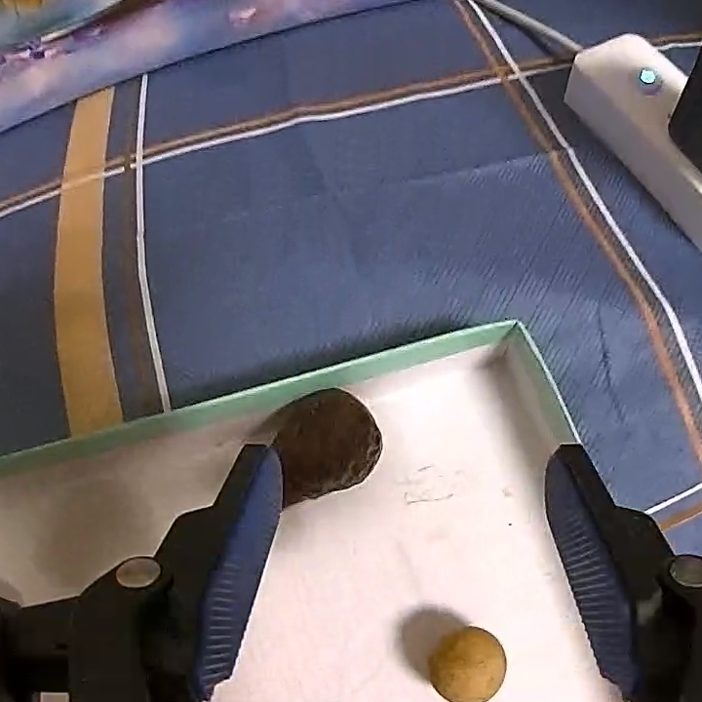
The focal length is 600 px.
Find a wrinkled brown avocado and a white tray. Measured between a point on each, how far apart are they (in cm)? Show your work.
Wrinkled brown avocado: pixel (327, 442), depth: about 18.2 cm
White tray: pixel (441, 543), depth: about 19.3 cm
Difference across the image: about 5.3 cm
Depth difference = 19.3 - 18.2 = 1.1 cm
Straight-line distance = sqrt(difference across the image^2 + depth difference^2) = sqrt(5.3^2 + 1.1^2) = 5.4 cm
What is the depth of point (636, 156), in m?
0.256
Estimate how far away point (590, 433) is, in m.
0.211
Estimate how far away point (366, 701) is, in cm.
16.8
